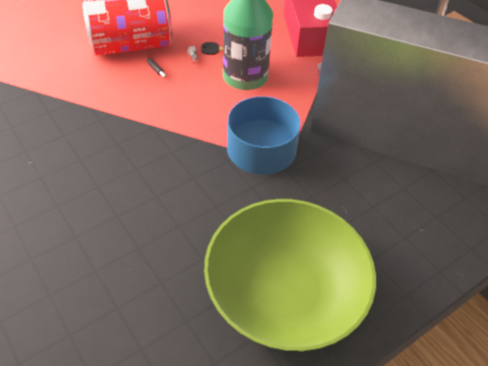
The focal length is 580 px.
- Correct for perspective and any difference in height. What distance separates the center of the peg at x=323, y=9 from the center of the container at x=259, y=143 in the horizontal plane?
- Approximately 22.0cm.
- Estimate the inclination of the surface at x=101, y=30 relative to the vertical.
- Approximately 26°.
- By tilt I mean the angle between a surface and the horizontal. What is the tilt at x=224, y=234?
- Approximately 61°.
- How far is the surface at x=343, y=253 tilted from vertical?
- Approximately 43°.
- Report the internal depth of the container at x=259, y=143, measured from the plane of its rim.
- Approximately 3.7cm.
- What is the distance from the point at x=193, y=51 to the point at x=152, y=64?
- Approximately 6.0cm.
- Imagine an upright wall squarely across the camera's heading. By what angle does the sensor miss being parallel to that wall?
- Approximately 51°.
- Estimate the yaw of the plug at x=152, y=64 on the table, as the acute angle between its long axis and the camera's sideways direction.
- Approximately 53°.
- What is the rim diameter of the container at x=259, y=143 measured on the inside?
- Approximately 7.9cm.
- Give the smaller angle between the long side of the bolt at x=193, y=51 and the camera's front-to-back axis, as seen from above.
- Approximately 15°.
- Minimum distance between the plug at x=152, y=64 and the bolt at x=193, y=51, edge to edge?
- Approximately 4.0cm.
